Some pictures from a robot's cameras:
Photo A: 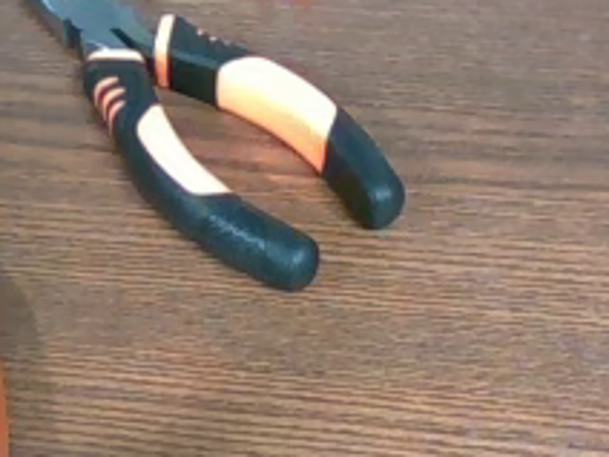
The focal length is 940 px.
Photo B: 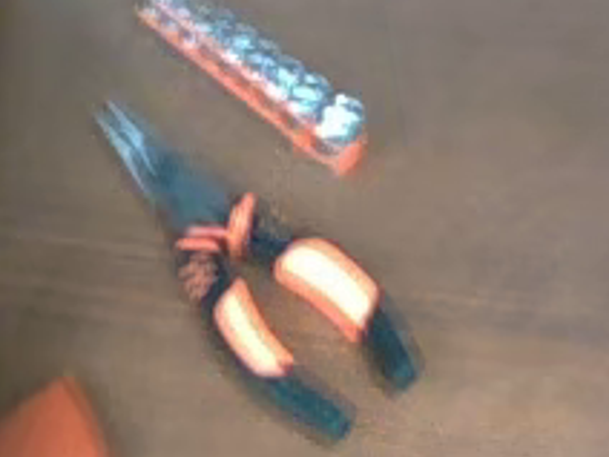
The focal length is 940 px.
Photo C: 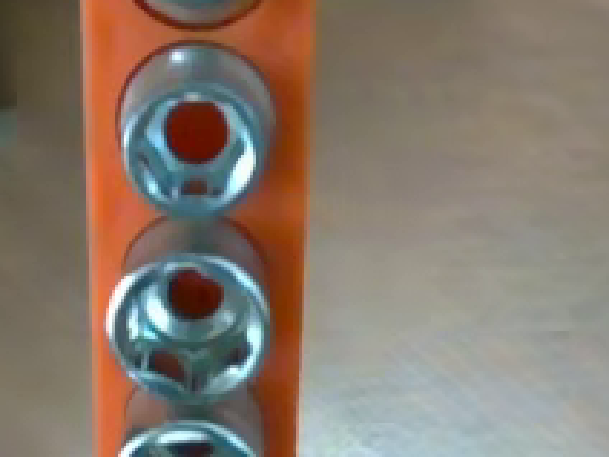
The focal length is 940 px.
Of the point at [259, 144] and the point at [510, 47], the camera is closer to the point at [259, 144].
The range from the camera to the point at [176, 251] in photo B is 34.8 cm.
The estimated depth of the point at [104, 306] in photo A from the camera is 22.9 cm.
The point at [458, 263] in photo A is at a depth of 24.3 cm.
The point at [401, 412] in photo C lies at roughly 22.2 cm from the camera.
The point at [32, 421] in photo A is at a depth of 20.9 cm.
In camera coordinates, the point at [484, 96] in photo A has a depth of 28.0 cm.
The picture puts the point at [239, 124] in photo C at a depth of 7.0 cm.
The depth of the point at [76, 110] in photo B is 38.6 cm.
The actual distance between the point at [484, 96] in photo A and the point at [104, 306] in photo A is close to 12.7 cm.
